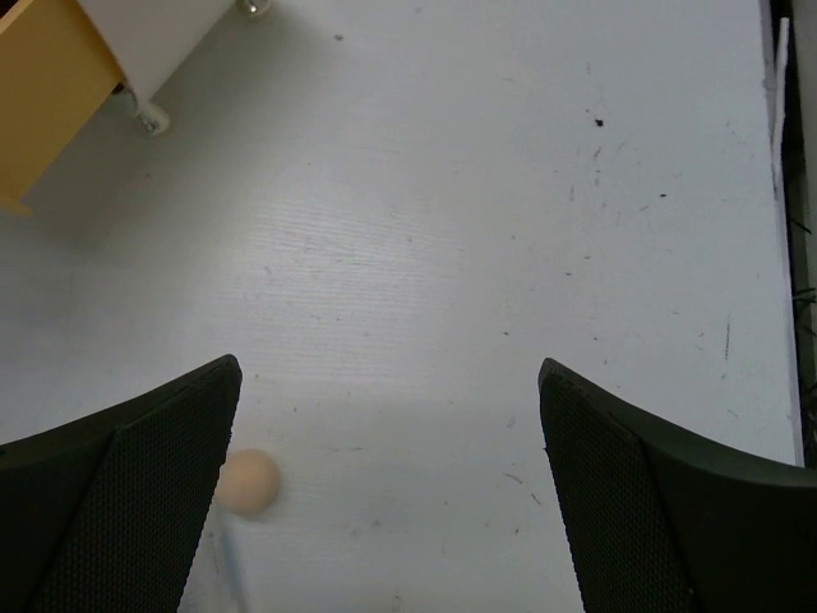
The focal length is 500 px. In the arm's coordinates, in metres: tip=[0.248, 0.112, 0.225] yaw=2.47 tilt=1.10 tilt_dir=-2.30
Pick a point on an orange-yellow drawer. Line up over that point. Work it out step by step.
Orange-yellow drawer: pixel (60, 70)
Where the gripper would land: (368, 398)
Gap right in the image: about -0.152 m
Gap up in the image: about 0.144 m
Image right, in the arm's axes = (cos(yaw), sin(yaw)) = (cos(2.47), sin(2.47)) = (-0.783, 0.622)
Image up, in the arm's axes = (-sin(yaw), cos(yaw)) = (-0.622, -0.783)
Move = gap right * image right + gap up * image up = -0.152 * (-0.783, 0.622) + 0.144 * (-0.622, -0.783) = (0.029, -0.207) m
Target = tip + move = (0.248, 0.112) + (0.029, -0.207) = (0.277, -0.095) m
Length of the move = sqrt(0.029^2 + (-0.207)^2) = 0.209 m
Lined up to begin with (within 0.02 m)? 0.209 >= 0.02, so no
